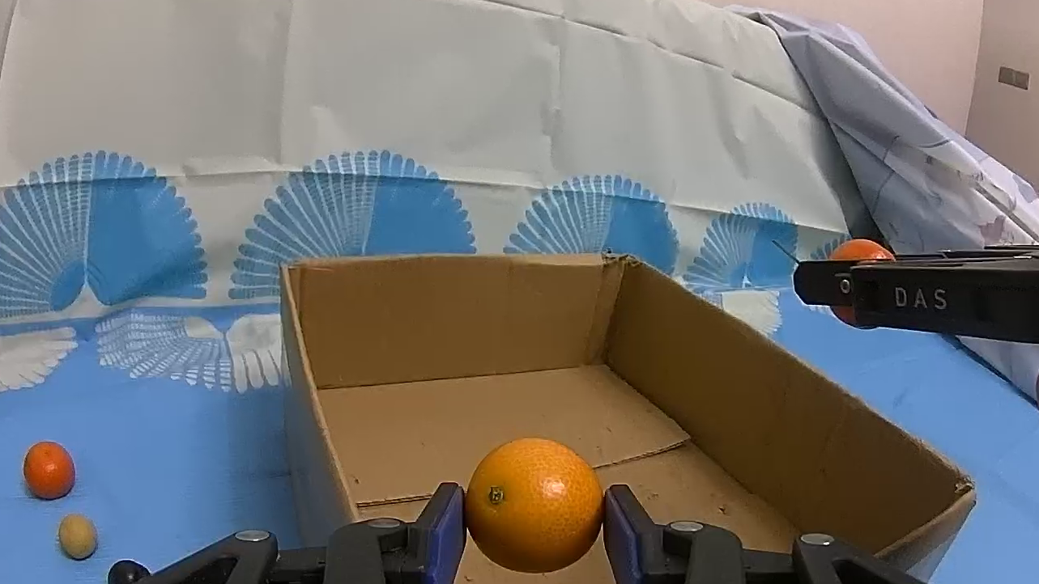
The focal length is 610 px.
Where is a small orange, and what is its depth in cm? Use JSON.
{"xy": [534, 500], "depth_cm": 14.3}
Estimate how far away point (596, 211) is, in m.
0.745
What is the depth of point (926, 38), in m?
1.278
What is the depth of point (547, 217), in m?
0.717
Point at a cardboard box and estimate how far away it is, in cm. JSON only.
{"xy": [417, 365], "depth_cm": 46.2}
